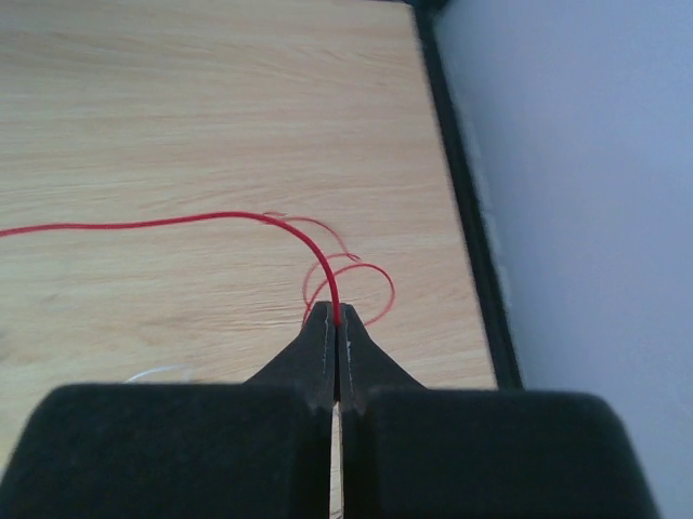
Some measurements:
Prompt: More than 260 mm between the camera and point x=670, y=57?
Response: yep

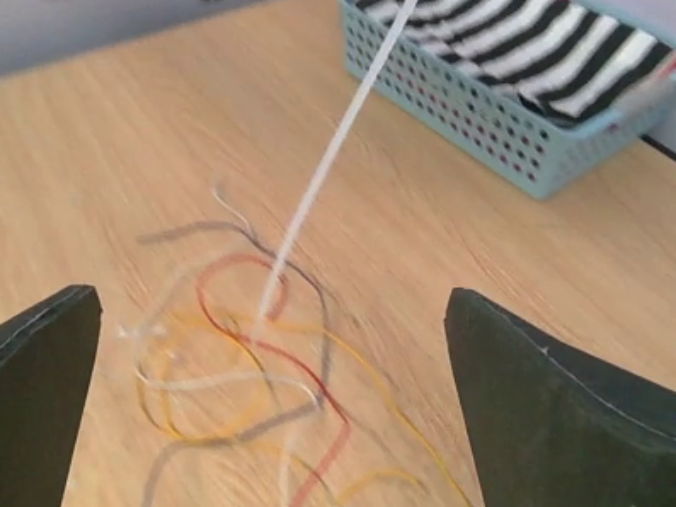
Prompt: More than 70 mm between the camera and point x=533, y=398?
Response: yep

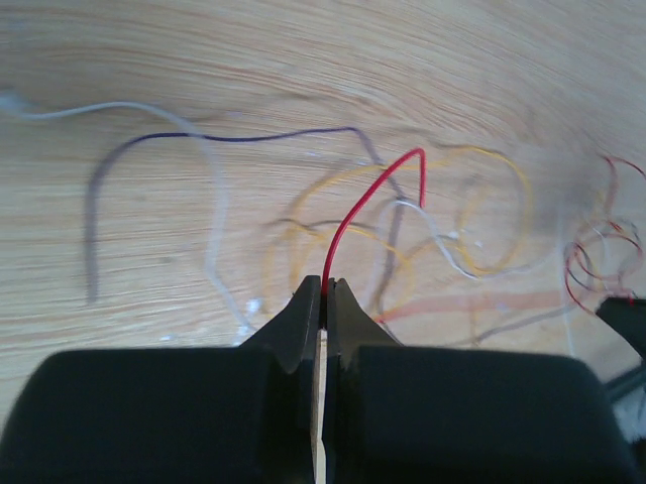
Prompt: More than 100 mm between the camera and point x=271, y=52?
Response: yep

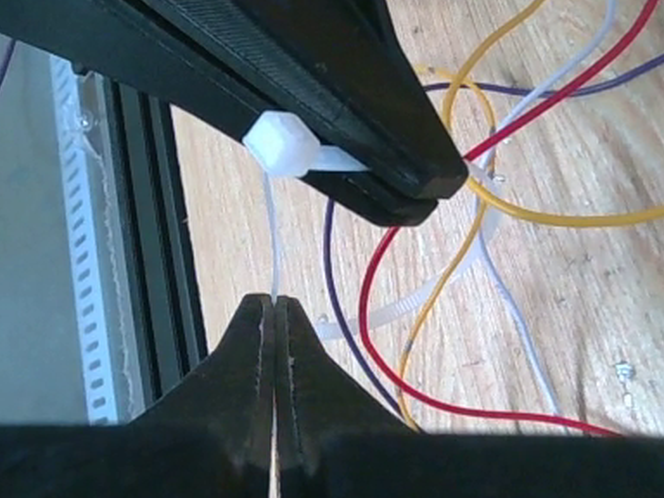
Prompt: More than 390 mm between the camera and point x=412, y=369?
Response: nope

